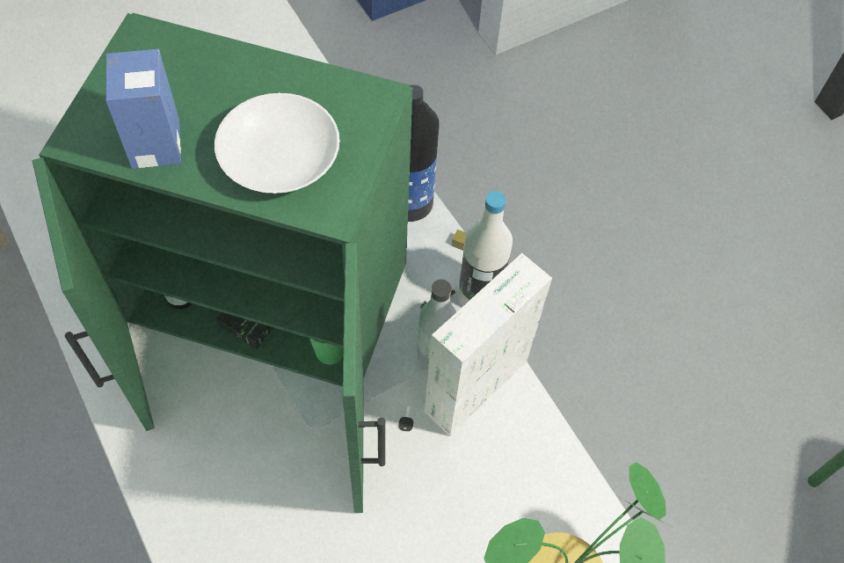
> The cube @ (x=459, y=239) closer than the bowl @ (x=277, y=142)?
no
> Quick one: depth of the spot at pixel (x=664, y=76)? (Unit: feet) Just the number.
9.4
> how far away is the box @ (x=484, y=343) from the camera in this shot
(Unit: feet) Just the number.
4.5
